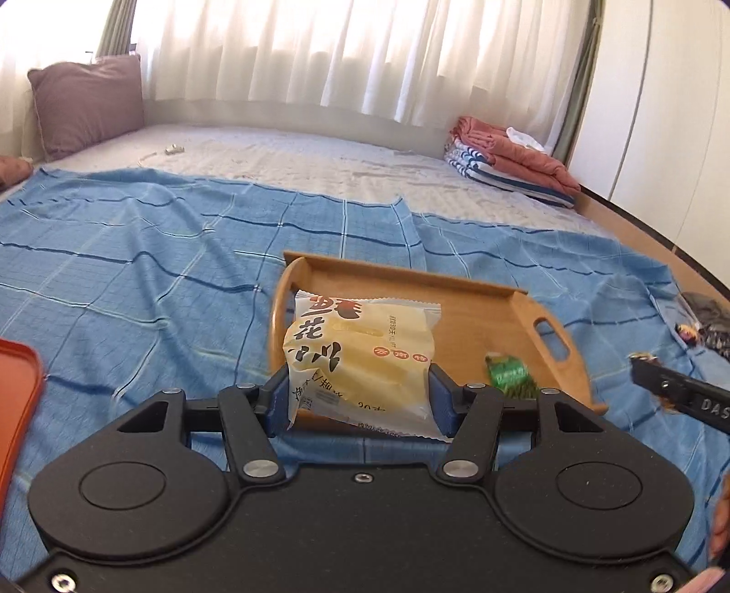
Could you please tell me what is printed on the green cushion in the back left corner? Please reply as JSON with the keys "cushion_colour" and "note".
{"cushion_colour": "dusty purple-brown", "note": "The cushion in the back left corner is not green, and no print is visible on it."}
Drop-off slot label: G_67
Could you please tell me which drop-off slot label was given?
The drop-off slot label is G_67.
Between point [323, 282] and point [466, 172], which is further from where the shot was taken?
Point [466, 172]
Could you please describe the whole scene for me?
A black gripper is in front of a wooden tray with handles, with a pale yellow food packet between its fingers and a green item lying in the tray. The tray rests on a blue cloth with light lines, and part of a red-orange tray shows at the left edge. Behind it are a cushion, some folded fabric and bright windows with sheer white curtains.
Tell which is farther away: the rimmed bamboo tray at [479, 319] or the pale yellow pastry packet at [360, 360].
The rimmed bamboo tray
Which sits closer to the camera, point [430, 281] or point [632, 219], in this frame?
Point [430, 281]
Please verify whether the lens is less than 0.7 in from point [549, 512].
Nope
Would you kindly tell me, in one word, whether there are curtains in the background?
Yes
